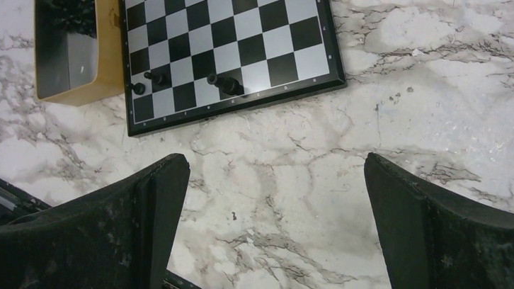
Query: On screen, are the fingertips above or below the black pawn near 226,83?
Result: below
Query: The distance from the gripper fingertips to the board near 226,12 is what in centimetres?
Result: ~26.2 cm
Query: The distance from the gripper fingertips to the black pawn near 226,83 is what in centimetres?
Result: ~20.7 cm
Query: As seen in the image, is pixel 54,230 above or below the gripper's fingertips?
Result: below
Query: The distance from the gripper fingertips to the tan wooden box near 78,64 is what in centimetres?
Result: ~44.2 cm
